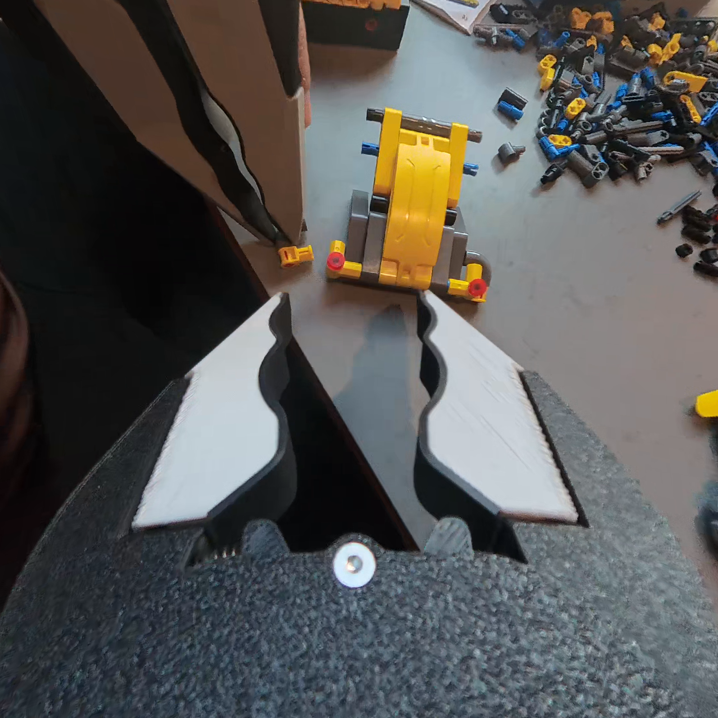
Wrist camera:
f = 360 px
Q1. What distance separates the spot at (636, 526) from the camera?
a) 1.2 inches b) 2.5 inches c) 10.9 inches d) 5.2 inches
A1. b)

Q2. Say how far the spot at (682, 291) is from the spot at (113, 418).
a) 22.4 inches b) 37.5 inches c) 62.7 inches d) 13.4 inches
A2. d)

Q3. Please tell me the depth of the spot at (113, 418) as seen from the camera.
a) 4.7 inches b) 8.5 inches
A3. b)

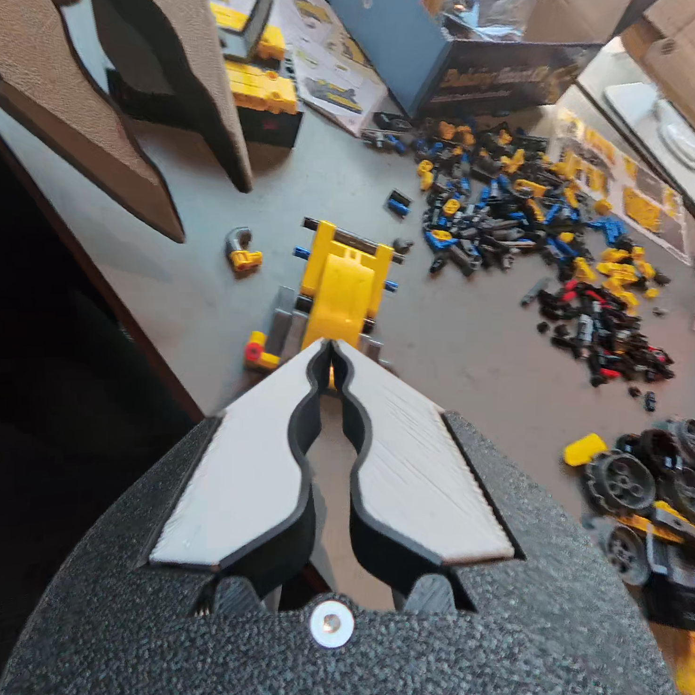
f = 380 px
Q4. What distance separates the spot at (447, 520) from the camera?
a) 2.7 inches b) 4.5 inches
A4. a)

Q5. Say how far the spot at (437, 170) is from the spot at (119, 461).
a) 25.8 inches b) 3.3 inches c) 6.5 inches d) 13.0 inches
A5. d)

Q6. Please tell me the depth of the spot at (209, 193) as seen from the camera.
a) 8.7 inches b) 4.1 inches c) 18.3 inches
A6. a)

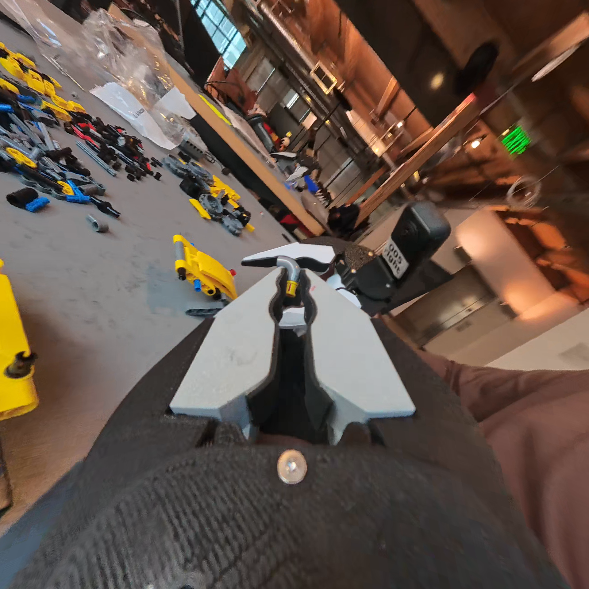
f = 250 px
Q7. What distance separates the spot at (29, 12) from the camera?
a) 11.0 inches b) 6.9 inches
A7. a)

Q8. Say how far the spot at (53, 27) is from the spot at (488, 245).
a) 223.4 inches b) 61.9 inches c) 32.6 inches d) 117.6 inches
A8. a)

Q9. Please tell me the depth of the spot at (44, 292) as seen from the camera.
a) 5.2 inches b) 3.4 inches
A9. a)

